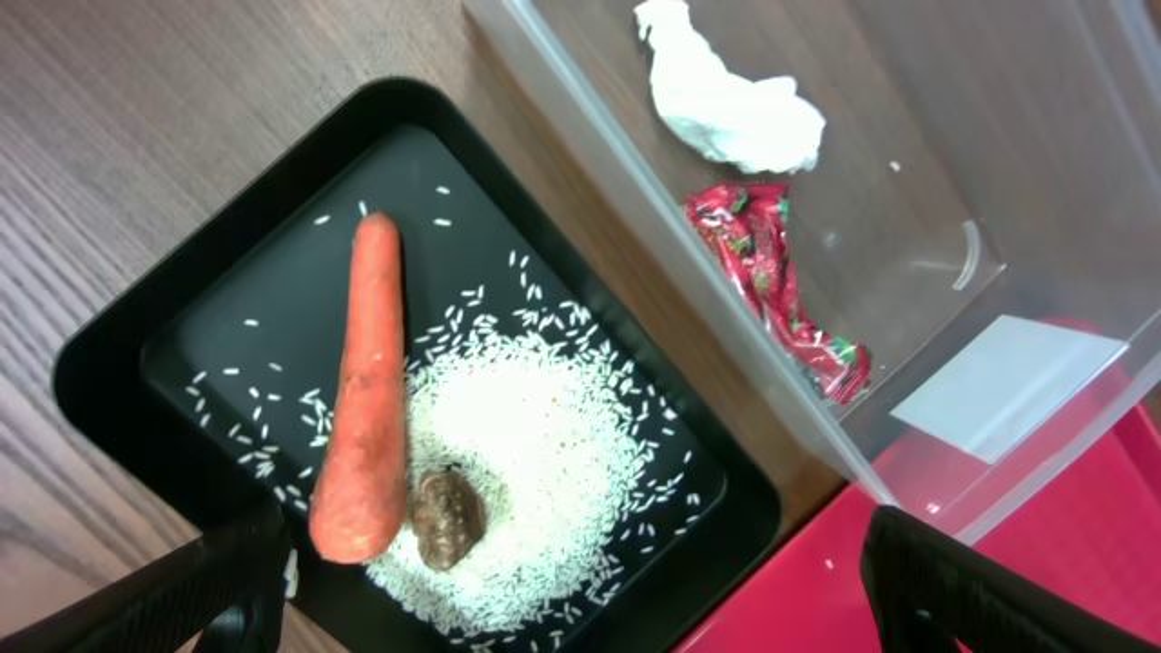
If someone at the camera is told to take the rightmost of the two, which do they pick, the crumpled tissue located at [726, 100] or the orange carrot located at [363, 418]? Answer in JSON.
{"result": "the crumpled tissue"}
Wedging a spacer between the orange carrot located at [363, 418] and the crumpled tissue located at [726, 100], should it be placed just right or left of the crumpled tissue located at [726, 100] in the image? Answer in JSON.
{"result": "left"}
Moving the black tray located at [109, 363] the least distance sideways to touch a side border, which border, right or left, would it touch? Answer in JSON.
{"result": "left"}
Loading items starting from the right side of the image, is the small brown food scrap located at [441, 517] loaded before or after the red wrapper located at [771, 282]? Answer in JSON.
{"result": "after"}
